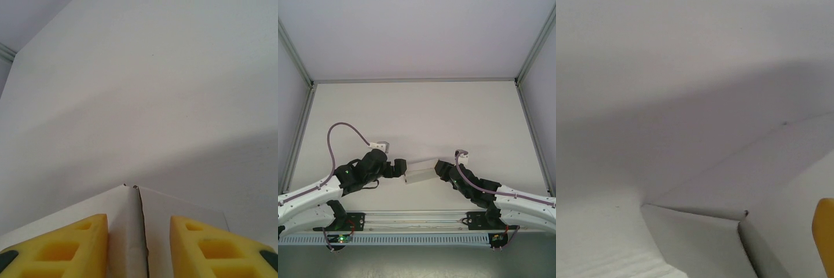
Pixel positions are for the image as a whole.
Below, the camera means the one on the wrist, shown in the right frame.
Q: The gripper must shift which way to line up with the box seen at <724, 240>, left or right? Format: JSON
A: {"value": "right"}
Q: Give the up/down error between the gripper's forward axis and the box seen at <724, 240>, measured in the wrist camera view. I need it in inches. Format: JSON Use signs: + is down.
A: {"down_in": 1.2}
